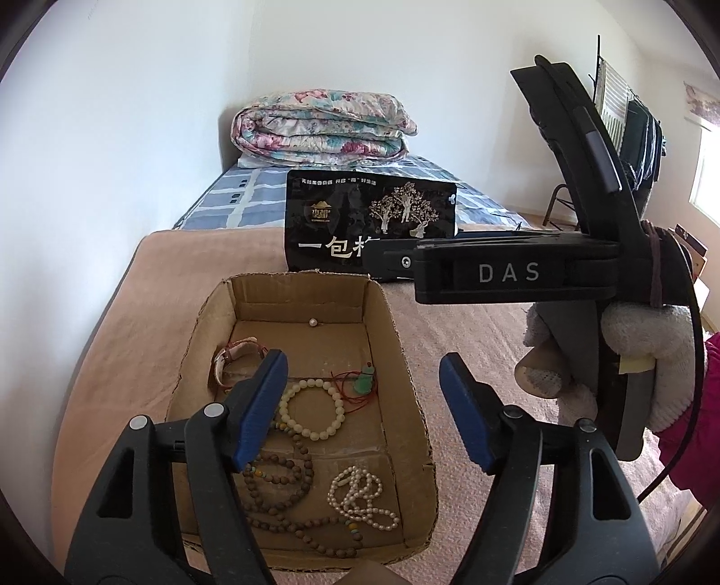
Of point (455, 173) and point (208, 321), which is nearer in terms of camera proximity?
point (208, 321)

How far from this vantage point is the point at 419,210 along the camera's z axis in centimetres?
37.0

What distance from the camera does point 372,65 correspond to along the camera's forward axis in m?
1.18

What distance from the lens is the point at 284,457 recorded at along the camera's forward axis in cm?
18.1

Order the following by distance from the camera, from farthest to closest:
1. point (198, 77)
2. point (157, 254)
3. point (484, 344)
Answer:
point (198, 77) > point (157, 254) > point (484, 344)

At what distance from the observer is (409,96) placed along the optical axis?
1.33 m

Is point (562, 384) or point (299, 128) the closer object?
point (562, 384)

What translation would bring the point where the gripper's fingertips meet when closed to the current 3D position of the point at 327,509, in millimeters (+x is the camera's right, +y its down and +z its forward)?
(-24, 129, 21)

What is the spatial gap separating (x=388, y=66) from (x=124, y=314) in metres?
1.64

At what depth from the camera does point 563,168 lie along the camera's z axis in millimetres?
83

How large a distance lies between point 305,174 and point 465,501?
392 mm

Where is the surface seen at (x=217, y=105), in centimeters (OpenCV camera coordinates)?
(-51.3, -63.9, 74.1)

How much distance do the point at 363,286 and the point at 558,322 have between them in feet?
0.70

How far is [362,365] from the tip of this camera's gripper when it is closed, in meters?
0.15

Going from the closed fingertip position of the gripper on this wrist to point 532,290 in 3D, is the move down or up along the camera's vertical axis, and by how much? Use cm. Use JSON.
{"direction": "up", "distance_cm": 3.3}

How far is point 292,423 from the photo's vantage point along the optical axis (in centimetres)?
20.7

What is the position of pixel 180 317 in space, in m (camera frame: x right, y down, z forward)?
(-0.227, 0.043, 0.293)

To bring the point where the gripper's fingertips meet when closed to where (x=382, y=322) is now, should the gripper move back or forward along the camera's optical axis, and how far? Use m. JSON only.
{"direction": "forward", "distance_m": 0.132}

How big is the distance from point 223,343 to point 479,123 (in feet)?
6.23

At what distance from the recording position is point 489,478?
17.9 cm

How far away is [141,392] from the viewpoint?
0.660 ft

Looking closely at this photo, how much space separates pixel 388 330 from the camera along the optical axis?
0.25m

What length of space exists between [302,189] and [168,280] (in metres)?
0.24

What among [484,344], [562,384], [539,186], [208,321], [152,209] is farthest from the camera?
[539,186]

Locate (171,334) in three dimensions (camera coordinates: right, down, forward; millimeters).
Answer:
(-225, 60, 270)

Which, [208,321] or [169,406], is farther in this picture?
[208,321]

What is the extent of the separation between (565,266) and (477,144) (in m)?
1.91
